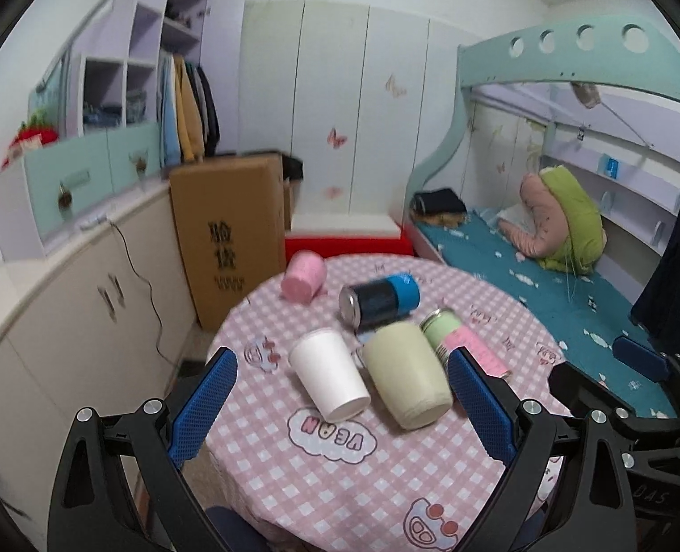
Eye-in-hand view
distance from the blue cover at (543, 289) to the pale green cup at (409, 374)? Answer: Approx. 118.8 centimetres.
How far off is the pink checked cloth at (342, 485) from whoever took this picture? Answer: Approx. 21.0 centimetres.
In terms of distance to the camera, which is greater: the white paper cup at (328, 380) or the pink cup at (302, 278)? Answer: The pink cup.
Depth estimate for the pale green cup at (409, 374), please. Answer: Approx. 26.0 centimetres.
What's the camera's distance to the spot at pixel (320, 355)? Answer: Approx. 28.5 centimetres.
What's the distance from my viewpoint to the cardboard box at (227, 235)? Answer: Approx. 106.9 centimetres.
